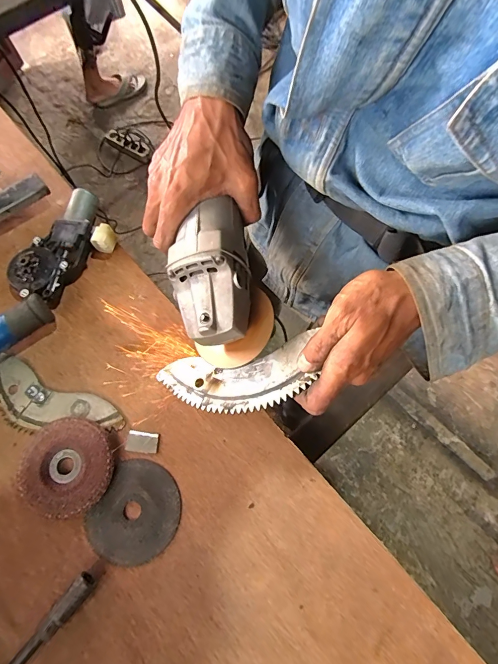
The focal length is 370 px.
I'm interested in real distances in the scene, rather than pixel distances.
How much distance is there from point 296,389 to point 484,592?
126.8cm

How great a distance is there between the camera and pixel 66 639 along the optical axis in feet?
0.991

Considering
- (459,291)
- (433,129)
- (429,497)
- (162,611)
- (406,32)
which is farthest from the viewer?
(429,497)

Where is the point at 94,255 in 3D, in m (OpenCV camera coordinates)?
(-0.183, -0.091, 0.434)

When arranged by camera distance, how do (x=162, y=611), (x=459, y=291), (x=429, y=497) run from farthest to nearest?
1. (x=429, y=497)
2. (x=162, y=611)
3. (x=459, y=291)

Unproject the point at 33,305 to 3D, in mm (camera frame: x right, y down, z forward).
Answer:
(-220, -27, 373)

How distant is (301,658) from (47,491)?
0.256 metres

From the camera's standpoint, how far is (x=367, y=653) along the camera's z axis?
0.959 feet

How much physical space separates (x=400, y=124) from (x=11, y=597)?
0.483m

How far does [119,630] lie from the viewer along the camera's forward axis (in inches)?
11.88

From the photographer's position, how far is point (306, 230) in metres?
0.394

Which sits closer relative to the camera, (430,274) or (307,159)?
(430,274)

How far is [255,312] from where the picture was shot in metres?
0.343

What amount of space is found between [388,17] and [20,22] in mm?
899

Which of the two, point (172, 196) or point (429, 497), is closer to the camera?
point (172, 196)

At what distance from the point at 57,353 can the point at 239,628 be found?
1.013 ft

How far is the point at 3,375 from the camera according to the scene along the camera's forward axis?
381 mm

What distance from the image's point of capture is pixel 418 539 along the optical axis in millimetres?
1149

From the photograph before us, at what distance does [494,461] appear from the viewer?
1.244 metres

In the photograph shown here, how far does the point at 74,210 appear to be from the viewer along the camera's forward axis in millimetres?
426

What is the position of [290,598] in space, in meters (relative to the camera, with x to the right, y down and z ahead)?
(0.034, 0.223, 0.306)

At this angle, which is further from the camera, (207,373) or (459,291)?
(207,373)

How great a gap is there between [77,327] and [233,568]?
284mm
